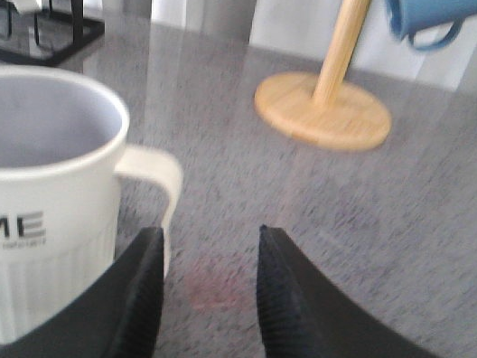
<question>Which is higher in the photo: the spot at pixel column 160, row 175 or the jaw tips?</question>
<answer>the spot at pixel column 160, row 175</answer>
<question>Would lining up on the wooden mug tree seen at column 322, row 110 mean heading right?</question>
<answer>yes</answer>
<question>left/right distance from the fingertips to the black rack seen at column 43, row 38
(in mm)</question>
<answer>left by 177 mm</answer>
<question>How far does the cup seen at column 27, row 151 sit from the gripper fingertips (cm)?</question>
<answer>about 14.6 cm</answer>
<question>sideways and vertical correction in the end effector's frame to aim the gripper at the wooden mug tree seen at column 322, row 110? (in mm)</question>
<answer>right by 104 mm, then down by 38 mm</answer>
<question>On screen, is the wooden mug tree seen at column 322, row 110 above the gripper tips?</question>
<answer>yes</answer>
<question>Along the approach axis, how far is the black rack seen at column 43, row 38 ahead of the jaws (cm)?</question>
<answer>about 38.7 cm</answer>
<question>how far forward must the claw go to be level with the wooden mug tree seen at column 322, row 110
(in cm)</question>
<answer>about 30.4 cm</answer>
